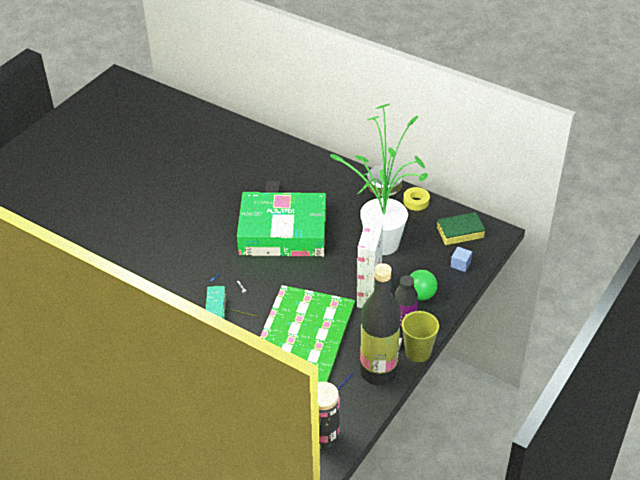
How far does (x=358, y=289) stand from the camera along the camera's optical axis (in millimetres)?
2221

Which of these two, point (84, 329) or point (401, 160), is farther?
point (401, 160)

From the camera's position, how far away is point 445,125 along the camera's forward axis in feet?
8.509

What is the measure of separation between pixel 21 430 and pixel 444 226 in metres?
1.104

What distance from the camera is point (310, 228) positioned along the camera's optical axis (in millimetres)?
2353

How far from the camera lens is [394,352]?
80.89 inches

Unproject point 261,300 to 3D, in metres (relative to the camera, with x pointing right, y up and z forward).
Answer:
(-0.129, -0.133, 2.280)

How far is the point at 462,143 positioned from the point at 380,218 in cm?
40.2

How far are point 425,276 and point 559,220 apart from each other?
1478 mm

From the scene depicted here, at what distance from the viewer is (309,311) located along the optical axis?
223.6 cm

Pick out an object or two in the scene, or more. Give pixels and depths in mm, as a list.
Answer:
- ball [424, 284]: 2228 mm
- block [461, 259]: 2313 mm

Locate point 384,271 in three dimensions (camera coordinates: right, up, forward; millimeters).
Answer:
(119, -58, 1922)

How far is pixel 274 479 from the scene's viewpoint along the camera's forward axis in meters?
1.855

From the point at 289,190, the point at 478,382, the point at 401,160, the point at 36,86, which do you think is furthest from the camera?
the point at 36,86

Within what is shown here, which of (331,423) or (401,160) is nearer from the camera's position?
(331,423)

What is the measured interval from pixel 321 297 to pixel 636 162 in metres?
1.956

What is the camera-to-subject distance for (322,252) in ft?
7.760

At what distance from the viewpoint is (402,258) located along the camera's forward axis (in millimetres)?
2367
